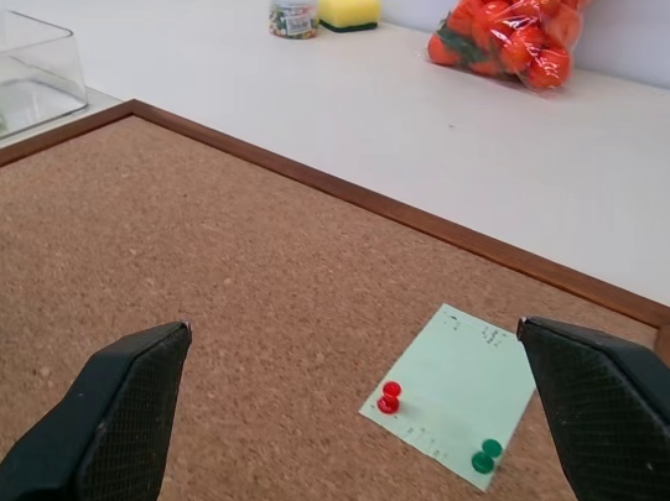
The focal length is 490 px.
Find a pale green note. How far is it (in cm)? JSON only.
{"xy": [463, 375], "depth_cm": 19.2}
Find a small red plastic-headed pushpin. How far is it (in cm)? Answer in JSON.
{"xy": [391, 390], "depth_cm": 17.2}
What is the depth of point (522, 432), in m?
0.175
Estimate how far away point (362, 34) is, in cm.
57.8
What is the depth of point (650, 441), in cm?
6.5
